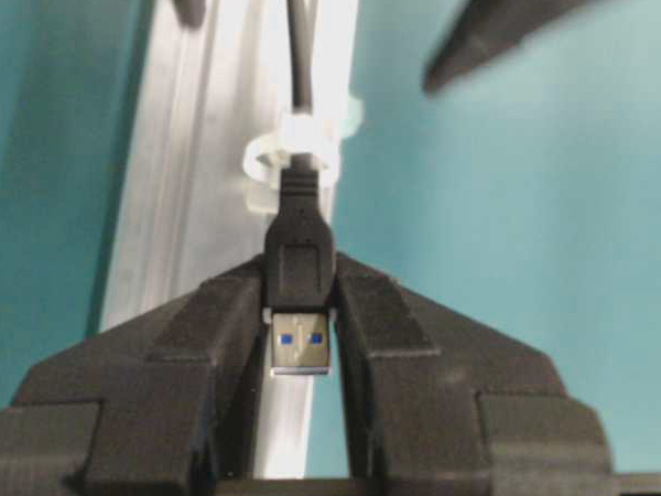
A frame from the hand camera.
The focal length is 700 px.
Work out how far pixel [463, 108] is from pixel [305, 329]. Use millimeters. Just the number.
131
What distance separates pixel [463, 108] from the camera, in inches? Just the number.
9.7
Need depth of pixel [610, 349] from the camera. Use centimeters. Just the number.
23.6
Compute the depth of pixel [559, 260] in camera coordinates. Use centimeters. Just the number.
23.9
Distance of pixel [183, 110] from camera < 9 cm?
No.
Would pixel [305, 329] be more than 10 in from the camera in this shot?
No.
